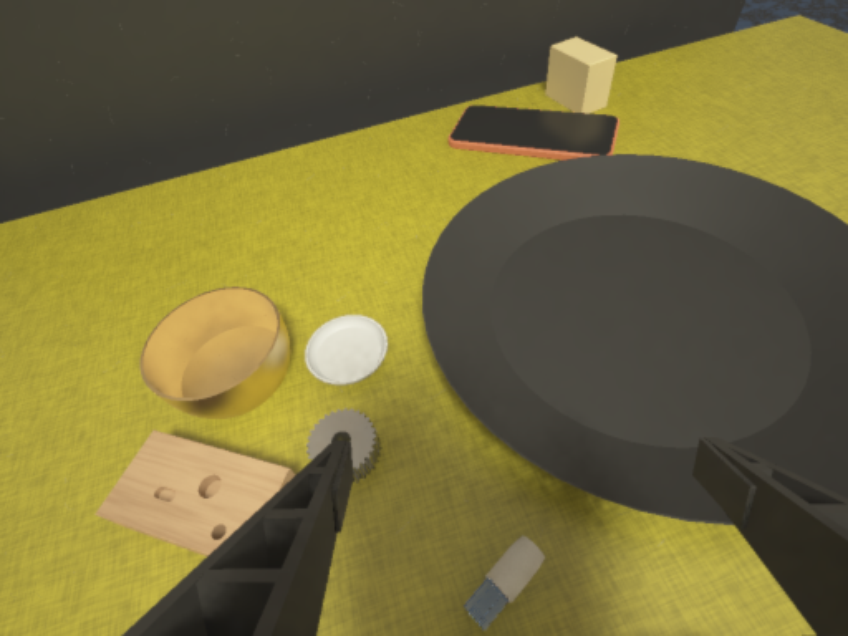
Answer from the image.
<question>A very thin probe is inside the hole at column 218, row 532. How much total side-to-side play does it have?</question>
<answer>0.7 cm</answer>
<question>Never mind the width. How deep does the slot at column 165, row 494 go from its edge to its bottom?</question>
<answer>0.4 cm</answer>
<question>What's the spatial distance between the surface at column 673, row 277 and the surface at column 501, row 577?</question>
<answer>21.6 cm</answer>
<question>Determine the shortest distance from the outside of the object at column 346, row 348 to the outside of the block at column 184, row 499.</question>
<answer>5.6 cm</answer>
